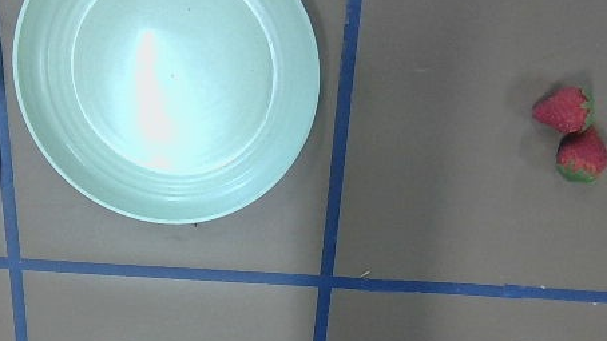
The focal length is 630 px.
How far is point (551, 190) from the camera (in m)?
0.450
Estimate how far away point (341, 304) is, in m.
0.484
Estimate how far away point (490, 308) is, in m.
0.484
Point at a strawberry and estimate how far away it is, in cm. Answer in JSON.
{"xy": [566, 111], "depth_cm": 40.3}
